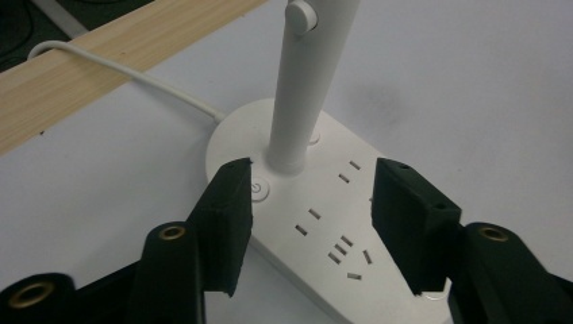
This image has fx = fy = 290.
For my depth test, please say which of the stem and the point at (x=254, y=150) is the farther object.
point at (x=254, y=150)

